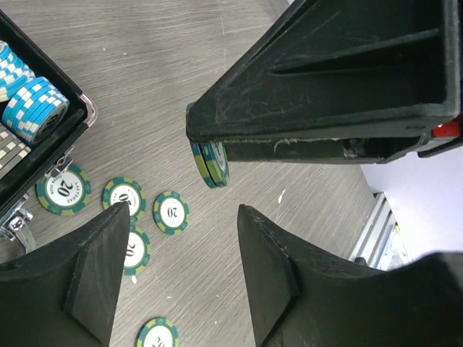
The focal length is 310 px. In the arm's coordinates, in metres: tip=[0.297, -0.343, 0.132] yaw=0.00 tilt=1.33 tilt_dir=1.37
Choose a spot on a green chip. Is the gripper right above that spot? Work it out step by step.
Green chip: at (63, 191)
Where the gripper would land: (87, 244)
Offset right in the picture ≈ -0.025 m
Offset up in the picture ≈ 0.035 m
Picture right, in the arm's axes = (cos(yaw), sin(yaw)) = (cos(0.00), sin(0.00)) = (1.000, 0.000)
Picture up, in the arm's axes = (-sin(yaw), cos(yaw)) = (0.000, 1.000)
Move = offset right × picture right + offset up × picture up = -0.025 × (1.000, 0.000) + 0.035 × (0.000, 1.000) = (-0.025, 0.035) m
New position = tip + move = (0.297, -0.343) + (-0.025, 0.035) = (0.272, -0.308) m
Distance to move = √((-0.025)² + 0.035²) = 0.043 m
Lined up (within 0.02 m)? 0.043 ≥ 0.02, so no
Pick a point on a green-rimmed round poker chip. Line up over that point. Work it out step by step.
Green-rimmed round poker chip: at (163, 332)
Where the gripper would land: (87, 244)
Offset right in the picture ≈ 0.073 m
Offset up in the picture ≈ -0.063 m
Picture right, in the arm's axes = (cos(yaw), sin(yaw)) = (cos(0.00), sin(0.00)) = (1.000, 0.000)
Picture up, in the arm's axes = (-sin(yaw), cos(yaw)) = (0.000, 1.000)
Move = offset right × picture right + offset up × picture up = 0.073 × (1.000, 0.000) + (-0.063) × (0.000, 1.000) = (0.073, -0.063) m
New position = tip + move = (0.297, -0.343) + (0.073, -0.063) = (0.370, -0.406) m
Distance to move = √(0.073² + (-0.063)²) = 0.096 m
Lined up to begin with (within 0.02 m)? 0.096 ≥ 0.02, so no
